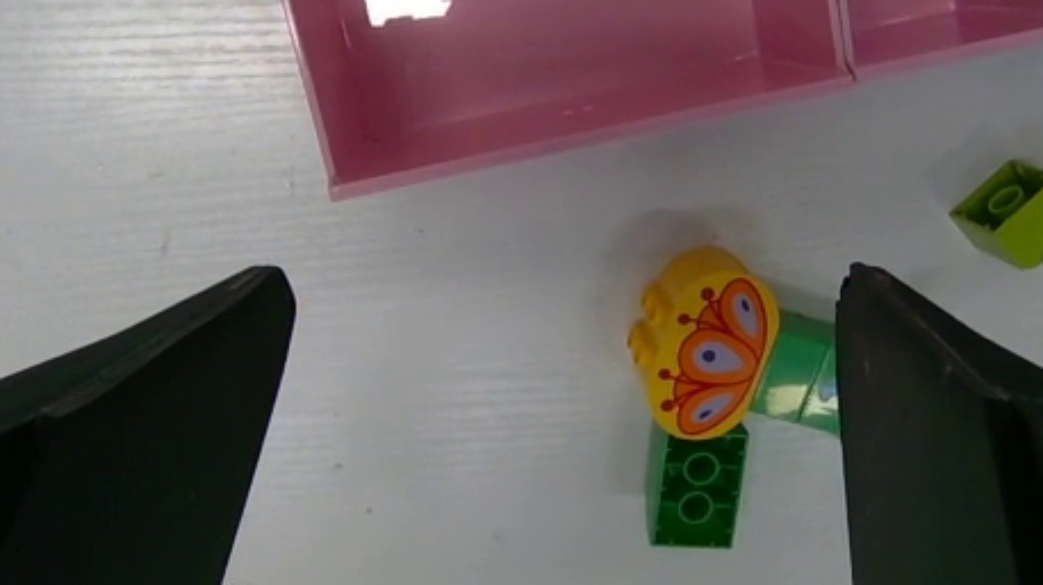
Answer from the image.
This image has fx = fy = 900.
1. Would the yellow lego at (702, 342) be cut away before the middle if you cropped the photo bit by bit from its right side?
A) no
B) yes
B
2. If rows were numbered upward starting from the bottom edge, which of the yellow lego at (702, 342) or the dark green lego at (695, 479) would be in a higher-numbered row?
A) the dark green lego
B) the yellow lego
B
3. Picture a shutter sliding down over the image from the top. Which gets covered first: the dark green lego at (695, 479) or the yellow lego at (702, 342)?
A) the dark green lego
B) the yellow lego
B
